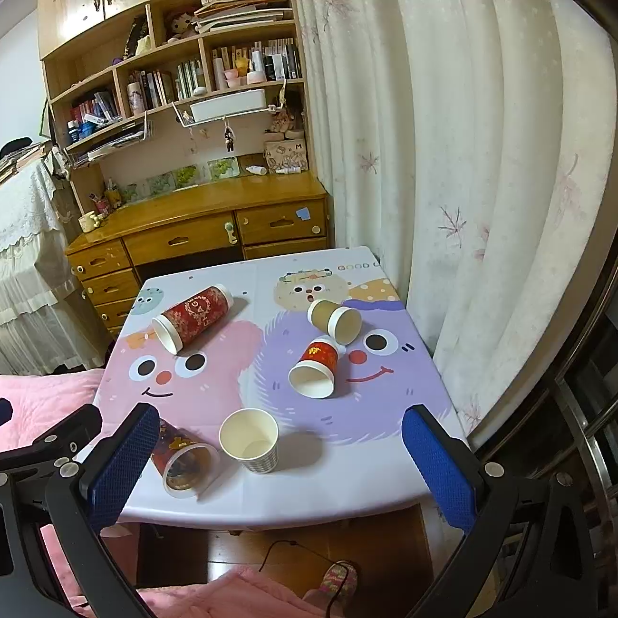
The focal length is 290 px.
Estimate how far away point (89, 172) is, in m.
1.242
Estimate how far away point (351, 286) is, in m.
0.697
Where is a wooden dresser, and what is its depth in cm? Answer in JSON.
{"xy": [264, 215], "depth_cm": 109.6}
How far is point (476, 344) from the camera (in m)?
0.337
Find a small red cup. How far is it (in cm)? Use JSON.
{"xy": [177, 327], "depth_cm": 56.1}
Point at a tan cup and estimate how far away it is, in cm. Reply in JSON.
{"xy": [341, 323], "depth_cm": 52.0}
